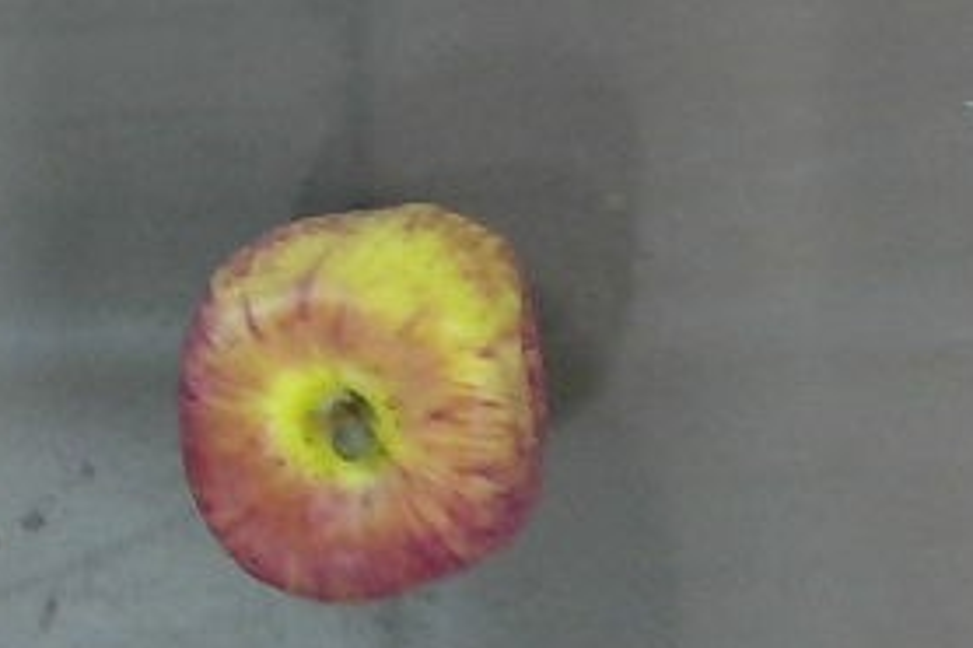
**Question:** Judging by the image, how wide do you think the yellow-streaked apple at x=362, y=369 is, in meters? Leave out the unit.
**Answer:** 0.06

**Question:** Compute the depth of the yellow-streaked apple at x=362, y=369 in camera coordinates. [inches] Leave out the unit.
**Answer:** 10

